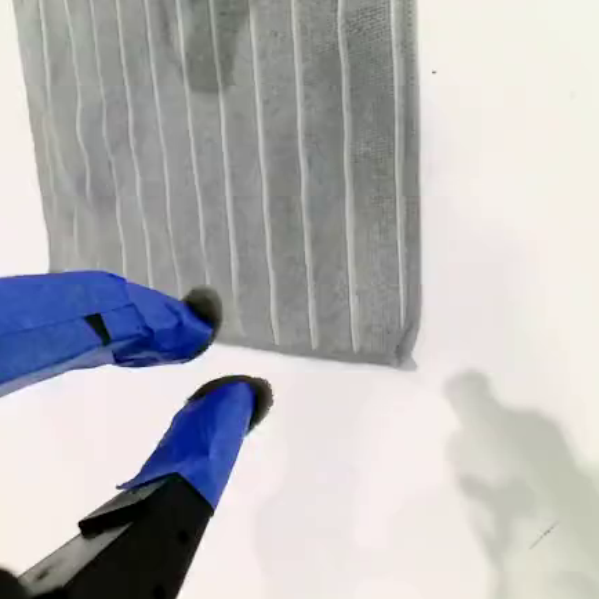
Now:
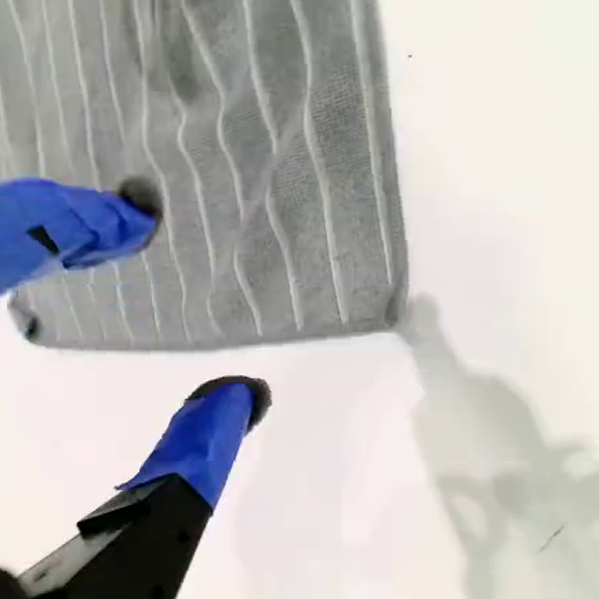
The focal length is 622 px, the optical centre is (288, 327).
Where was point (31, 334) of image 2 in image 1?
hidden
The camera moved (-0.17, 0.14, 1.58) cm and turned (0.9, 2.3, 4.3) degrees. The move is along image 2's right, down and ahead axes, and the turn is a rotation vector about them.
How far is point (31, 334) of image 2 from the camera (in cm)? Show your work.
Match in image 1: hidden, so can't triangulate
Depth by eye: about 40.4 cm
